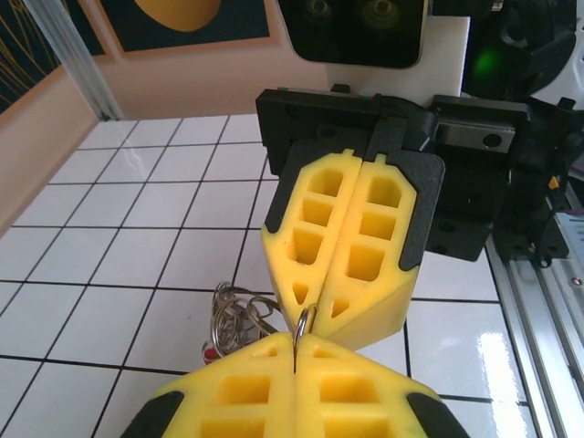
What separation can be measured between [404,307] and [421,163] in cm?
4.6

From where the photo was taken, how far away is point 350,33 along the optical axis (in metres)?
0.112

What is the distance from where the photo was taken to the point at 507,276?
0.402m

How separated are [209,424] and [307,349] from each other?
0.029m

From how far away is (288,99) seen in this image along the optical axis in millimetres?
141

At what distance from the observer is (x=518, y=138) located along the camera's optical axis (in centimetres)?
12.7

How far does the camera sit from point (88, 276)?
0.483 metres

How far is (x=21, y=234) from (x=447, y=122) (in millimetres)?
643

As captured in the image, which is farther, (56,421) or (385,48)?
(56,421)

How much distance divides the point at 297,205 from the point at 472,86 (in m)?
0.171

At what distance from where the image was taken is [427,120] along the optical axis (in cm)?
12.4

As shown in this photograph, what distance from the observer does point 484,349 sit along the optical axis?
1.144ft

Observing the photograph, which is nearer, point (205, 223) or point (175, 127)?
point (205, 223)

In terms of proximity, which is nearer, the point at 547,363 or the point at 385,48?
the point at 385,48

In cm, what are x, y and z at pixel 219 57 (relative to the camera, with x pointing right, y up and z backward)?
(-14.0, 32.5, -71.2)

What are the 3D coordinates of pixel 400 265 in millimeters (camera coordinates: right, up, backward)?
(32, -13, -104)

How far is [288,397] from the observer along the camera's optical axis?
62mm

